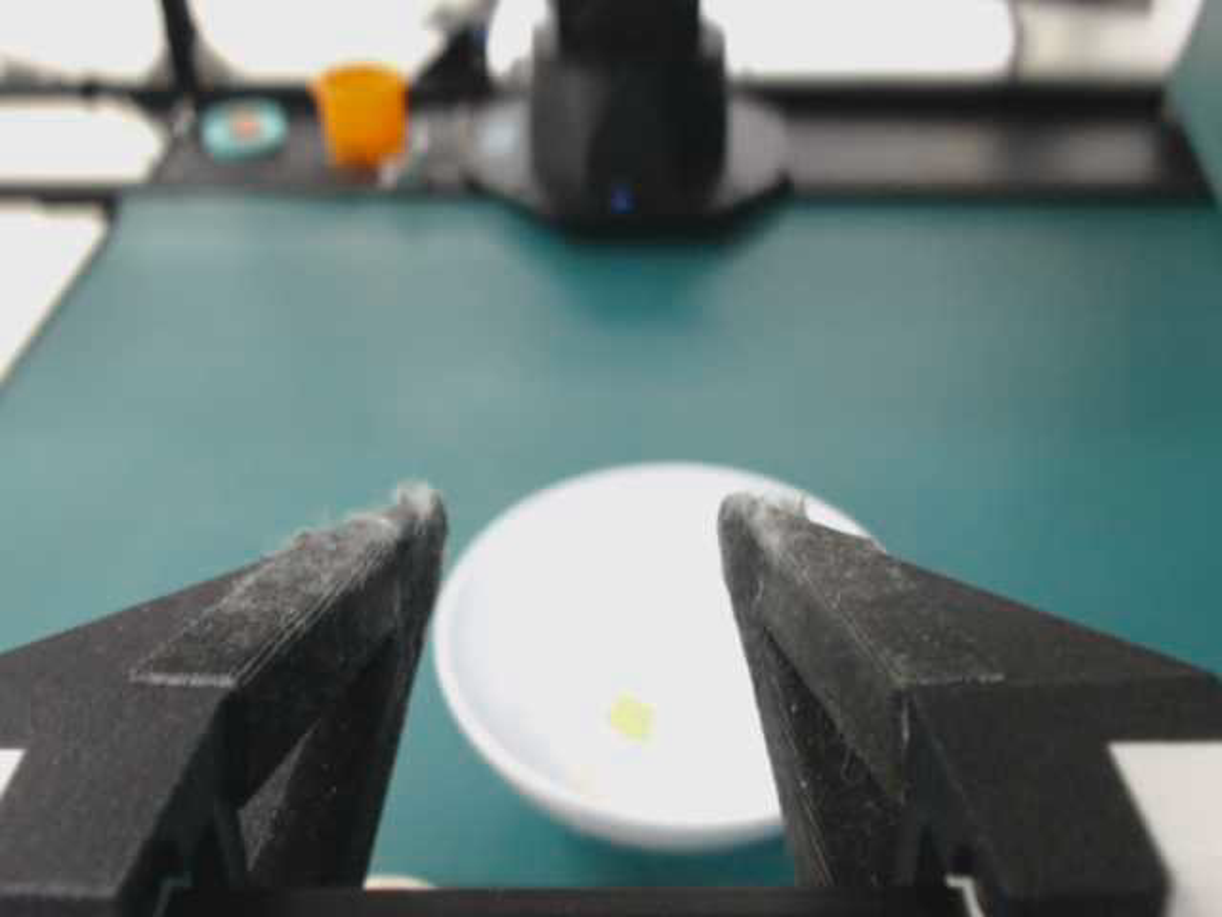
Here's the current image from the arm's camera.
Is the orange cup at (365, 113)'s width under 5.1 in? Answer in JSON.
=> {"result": true}
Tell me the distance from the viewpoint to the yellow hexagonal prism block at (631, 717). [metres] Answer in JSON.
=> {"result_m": 0.423}
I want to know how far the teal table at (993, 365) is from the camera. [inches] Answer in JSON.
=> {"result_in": 24.6}
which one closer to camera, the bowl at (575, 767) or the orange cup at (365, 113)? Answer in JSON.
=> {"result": "bowl"}
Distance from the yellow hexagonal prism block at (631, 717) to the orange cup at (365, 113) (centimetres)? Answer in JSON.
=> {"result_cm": 50.3}
